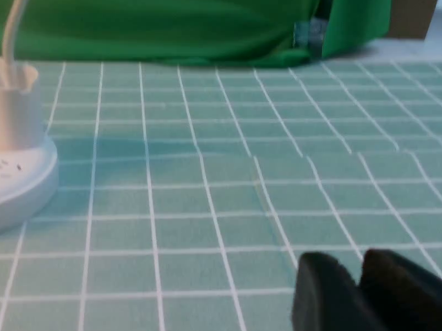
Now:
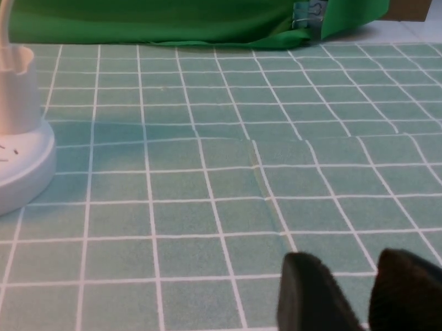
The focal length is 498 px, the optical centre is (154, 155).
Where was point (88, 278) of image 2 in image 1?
[90, 292]
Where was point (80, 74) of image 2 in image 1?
[83, 91]
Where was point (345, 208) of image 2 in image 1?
[346, 223]
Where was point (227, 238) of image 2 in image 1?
[228, 253]
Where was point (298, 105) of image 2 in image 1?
[299, 122]
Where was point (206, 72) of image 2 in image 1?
[208, 89]
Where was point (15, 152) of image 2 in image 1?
[18, 167]
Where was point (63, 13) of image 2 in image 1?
[66, 32]
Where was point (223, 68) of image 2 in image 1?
[224, 85]
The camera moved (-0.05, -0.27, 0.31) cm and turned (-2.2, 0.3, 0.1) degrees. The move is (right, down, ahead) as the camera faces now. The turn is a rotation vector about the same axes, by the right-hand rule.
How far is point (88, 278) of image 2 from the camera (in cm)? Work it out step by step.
Match in image 1: (90, 292)
Lens distortion: small
With the camera's turn undone = (90, 292) rotated by (2.2, -0.3, -0.1) degrees = (88, 272)
Parallax in y = 272 - 278 = -6 px, too small to triangulate
Estimated depth: about 31.3 cm
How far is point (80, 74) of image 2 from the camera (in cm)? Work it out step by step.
Match in image 1: (83, 91)
Lens distortion: small
With the camera's turn undone = (83, 91) rotated by (2.2, -0.3, -0.1) degrees = (80, 72)
Parallax in y = 72 - 74 = -2 px, too small to triangulate
Estimated depth: about 55.1 cm
